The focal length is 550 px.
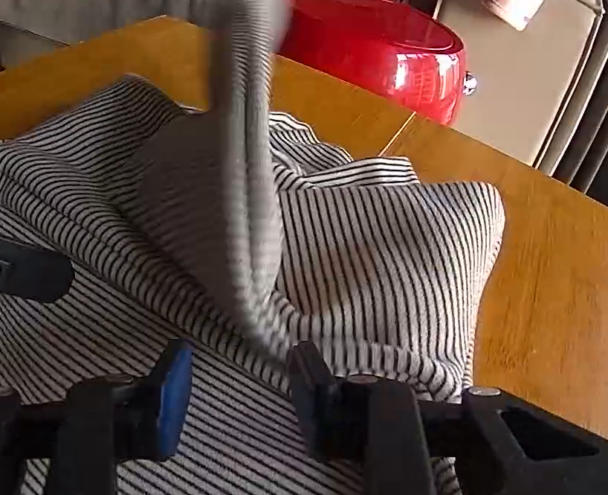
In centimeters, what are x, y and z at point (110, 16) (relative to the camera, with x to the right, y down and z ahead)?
(-38.8, -47.2, 101.6)

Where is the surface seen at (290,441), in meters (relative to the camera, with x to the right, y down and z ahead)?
(-0.003, 0.067, 0.185)

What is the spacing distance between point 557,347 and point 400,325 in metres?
0.141

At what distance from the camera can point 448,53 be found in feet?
1.801

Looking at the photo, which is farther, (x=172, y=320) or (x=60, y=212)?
(x=60, y=212)

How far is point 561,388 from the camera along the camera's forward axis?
25.5cm

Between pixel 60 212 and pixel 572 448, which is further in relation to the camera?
pixel 60 212

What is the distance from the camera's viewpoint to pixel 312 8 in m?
0.546

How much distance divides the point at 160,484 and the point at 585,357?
233 millimetres

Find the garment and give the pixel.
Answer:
[255,166]

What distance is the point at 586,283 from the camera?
331 millimetres

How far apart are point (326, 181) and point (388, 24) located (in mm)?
379

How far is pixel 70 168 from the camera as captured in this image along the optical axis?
0.848 feet

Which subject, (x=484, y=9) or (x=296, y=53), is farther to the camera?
(x=484, y=9)

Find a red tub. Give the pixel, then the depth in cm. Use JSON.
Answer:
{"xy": [381, 47], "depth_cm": 51.8}

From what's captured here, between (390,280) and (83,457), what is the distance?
0.155 meters

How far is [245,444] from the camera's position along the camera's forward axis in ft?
0.597

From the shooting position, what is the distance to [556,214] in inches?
15.37

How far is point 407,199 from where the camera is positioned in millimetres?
237
